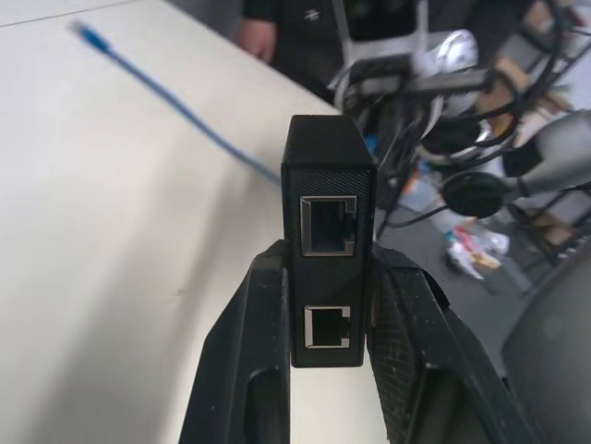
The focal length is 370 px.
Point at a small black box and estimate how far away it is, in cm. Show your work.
Location: (327, 168)
Endpoints: (287, 241), (371, 241)
Size in pixels = 371 − 287 = 84 px
Physical size ≈ 1.9 cm
Depth = focal length × physical size ÷ size in pixels = 370 × 1.9 ÷ 84 = 8.4 cm
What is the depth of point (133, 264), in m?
0.215
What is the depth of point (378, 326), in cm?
7.8
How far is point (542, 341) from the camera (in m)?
0.286
